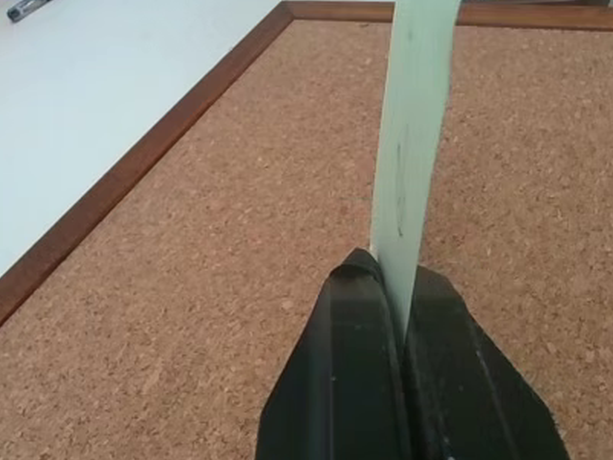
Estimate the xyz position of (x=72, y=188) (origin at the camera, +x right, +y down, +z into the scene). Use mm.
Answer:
(-110, -19, 291)

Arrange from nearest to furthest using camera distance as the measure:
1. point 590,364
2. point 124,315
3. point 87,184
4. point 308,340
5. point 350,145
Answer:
point 308,340 → point 590,364 → point 124,315 → point 350,145 → point 87,184

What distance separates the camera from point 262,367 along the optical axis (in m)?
0.17

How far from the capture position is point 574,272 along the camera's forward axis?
0.560ft

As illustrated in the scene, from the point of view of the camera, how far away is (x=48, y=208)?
0.931 feet

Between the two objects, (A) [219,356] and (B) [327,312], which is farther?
(A) [219,356]

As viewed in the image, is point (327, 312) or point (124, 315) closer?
point (327, 312)

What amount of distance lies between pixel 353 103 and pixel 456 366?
207 mm

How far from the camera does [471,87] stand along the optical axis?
248mm

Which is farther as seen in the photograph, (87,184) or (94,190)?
(87,184)

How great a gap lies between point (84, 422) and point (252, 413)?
0.166 feet

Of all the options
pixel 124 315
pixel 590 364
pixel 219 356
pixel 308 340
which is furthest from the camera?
pixel 124 315

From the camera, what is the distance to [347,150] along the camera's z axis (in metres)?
0.24

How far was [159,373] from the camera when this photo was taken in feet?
0.60

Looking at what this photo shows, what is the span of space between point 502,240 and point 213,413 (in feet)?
0.33

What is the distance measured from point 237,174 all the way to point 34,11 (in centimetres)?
35.7

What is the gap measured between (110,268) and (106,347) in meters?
0.04

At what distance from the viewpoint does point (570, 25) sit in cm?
26.3

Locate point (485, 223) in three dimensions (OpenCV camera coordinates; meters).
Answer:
(0.057, -0.002, 0.192)

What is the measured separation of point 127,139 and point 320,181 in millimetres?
129

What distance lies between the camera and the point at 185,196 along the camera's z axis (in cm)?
24.2

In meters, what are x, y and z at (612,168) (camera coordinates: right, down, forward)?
(0.101, -0.020, 0.195)

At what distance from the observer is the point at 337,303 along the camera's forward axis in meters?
0.08
